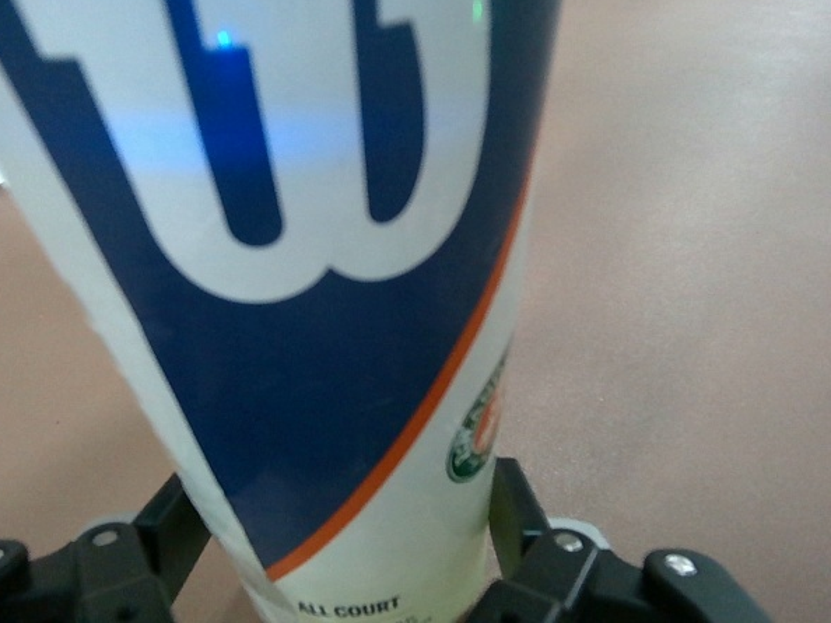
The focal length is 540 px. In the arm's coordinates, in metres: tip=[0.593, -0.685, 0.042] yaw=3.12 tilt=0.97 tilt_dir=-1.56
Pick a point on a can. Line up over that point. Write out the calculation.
Can: at (293, 245)
Spot straight below the gripper: (366, 562)
Gap right in the picture ≈ 0.006 m (measured parallel to the ground, though from here the point appears left of the landing spot)
Gap up in the picture ≈ -0.033 m (measured parallel to the ground, though from here the point appears above the landing spot)
Picture right, in the arm's axes = (cos(yaw), sin(yaw)) = (cos(3.12), sin(3.12)) = (-1.000, 0.022)
Picture up, in the arm's axes = (-sin(yaw), cos(yaw)) = (-0.022, -1.000)
Move = gap right × picture right + gap up × picture up = 0.006 × (-1.000, 0.022) + (-0.033) × (-0.022, -1.000) = (-0.005, 0.033) m
Target = tip + move = (0.593, -0.685) + (-0.005, 0.033) = (0.588, -0.652) m
Distance to move = √((-0.005)² + 0.033²) = 0.033 m
Already lined up (within 0.02 m)? 0.033 ≥ 0.02, so no
